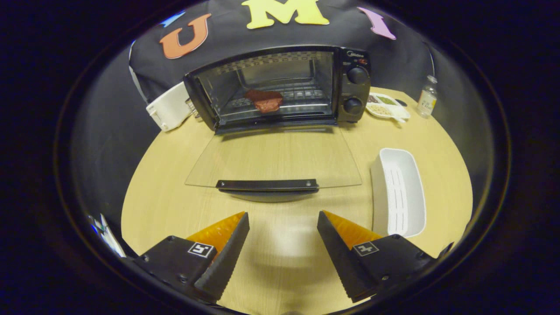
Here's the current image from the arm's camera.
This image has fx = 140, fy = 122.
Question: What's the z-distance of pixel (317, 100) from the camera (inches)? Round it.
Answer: From where the picture was taken, pixel (317, 100) is about 11 in away.

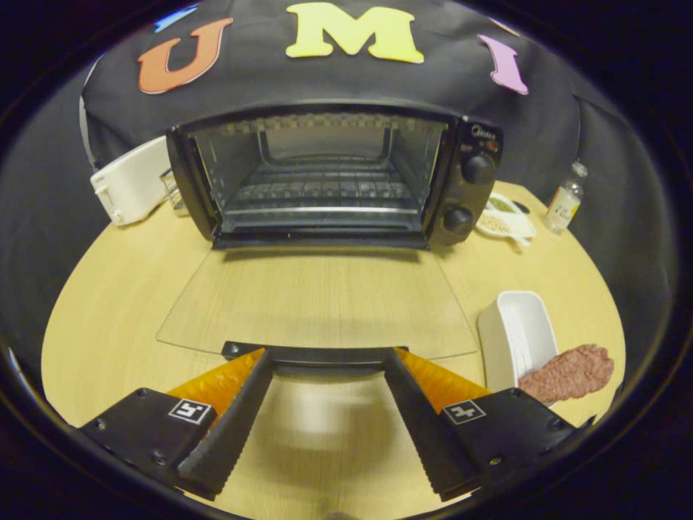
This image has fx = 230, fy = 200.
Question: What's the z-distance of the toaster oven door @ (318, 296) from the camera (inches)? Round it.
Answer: From where the picture was taken, the toaster oven door @ (318, 296) is about 9 in away.

